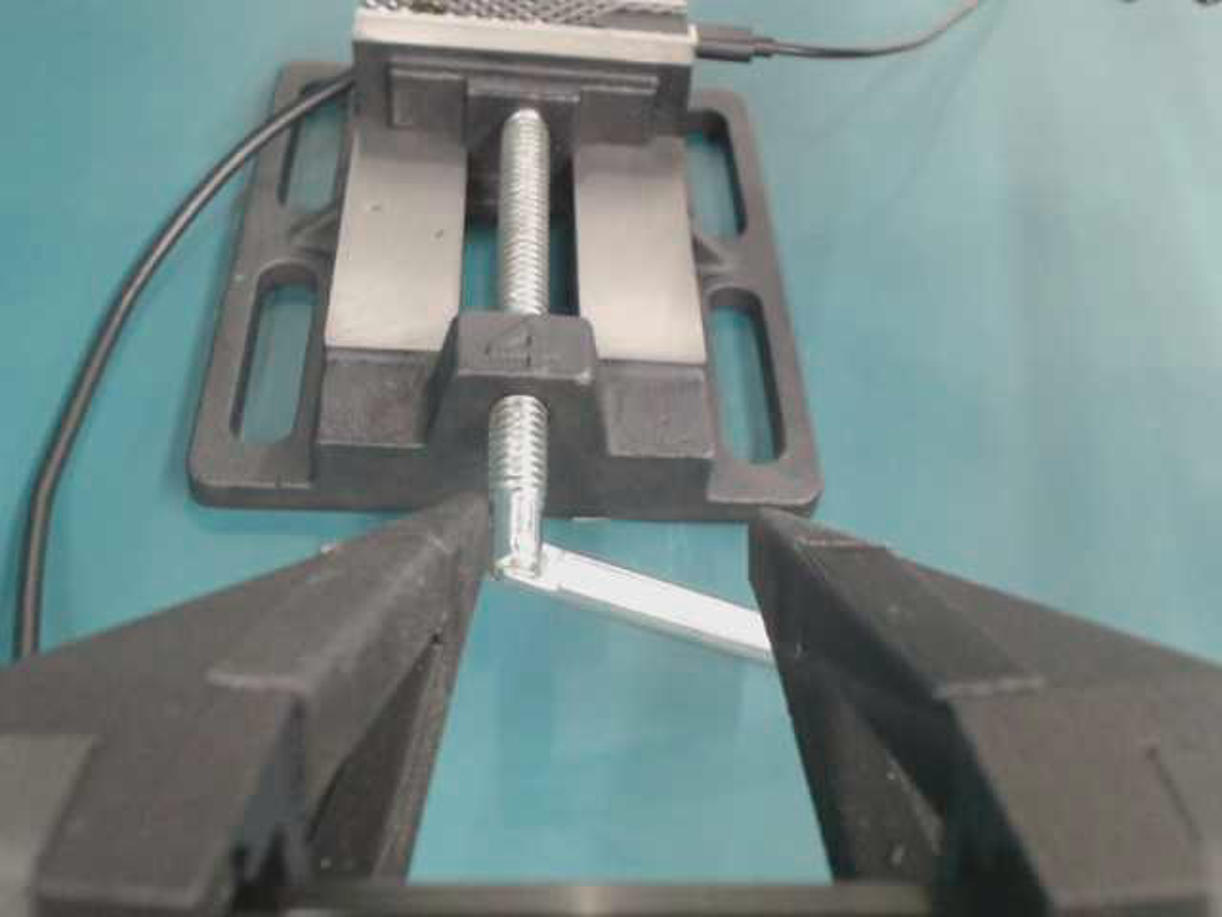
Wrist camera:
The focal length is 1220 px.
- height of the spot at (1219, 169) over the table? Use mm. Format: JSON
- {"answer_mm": 0}
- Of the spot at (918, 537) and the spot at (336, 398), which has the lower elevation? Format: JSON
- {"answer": "spot at (918, 537)"}
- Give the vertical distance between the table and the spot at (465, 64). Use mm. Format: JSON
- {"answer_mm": 52}
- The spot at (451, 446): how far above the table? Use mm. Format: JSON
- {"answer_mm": 32}
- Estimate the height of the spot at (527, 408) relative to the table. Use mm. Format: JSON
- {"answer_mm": 50}
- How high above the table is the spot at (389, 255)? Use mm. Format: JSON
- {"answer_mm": 31}
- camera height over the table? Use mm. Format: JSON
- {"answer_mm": 265}
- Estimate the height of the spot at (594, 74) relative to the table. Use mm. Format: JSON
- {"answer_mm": 51}
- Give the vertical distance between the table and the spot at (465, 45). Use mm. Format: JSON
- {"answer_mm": 56}
